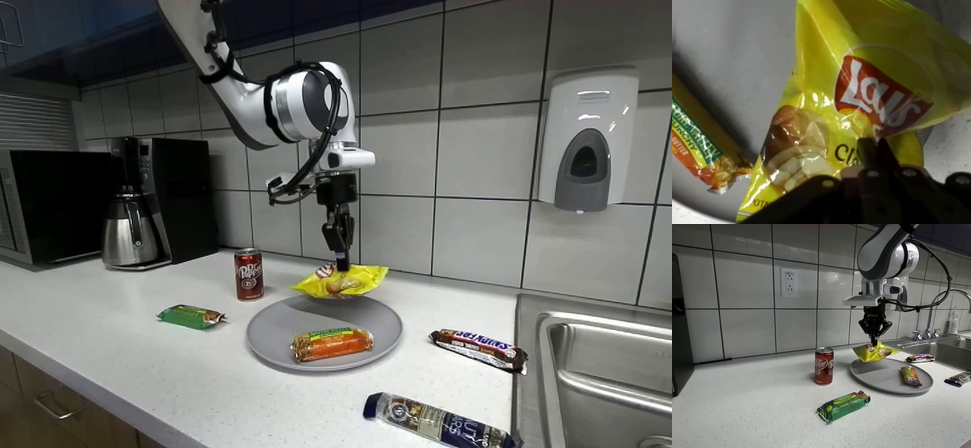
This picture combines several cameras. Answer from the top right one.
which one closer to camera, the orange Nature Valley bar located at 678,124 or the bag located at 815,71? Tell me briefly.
The bag, by the look of it.
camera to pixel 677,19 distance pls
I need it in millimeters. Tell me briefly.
About 229 mm from the camera.
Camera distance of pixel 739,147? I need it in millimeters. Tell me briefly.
Roughly 263 mm from the viewpoint.
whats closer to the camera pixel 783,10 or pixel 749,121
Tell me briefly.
I'd say pixel 783,10.
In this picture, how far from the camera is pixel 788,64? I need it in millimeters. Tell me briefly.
The camera is 240 mm from pixel 788,64.
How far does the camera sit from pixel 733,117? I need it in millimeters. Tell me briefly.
About 258 mm from the camera.
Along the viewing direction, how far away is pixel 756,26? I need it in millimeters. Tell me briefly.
About 230 mm.
